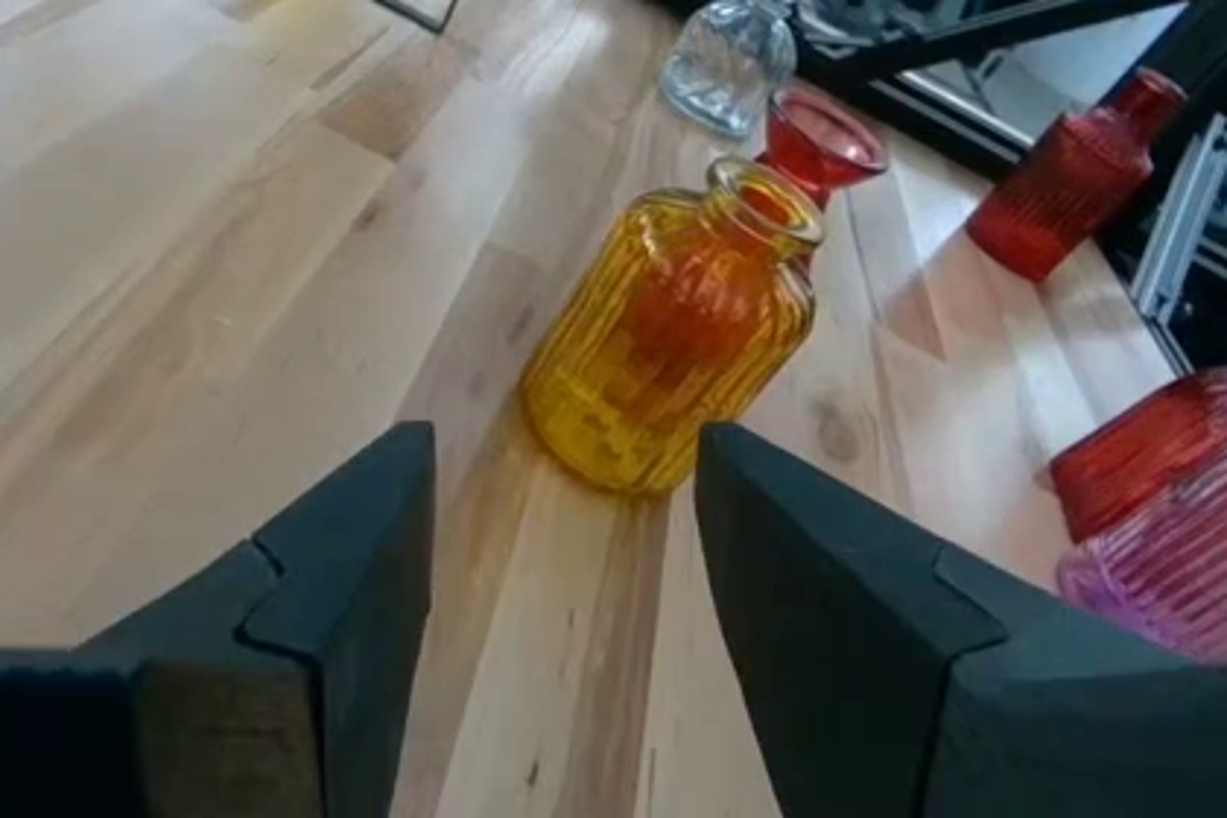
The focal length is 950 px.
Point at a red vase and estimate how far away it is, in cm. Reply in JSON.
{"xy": [1082, 173], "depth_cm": 53.9}
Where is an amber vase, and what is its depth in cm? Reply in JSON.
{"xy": [685, 322], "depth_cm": 24.9}
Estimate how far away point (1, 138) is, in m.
0.288
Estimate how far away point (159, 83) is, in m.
0.344
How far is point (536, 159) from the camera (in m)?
0.426
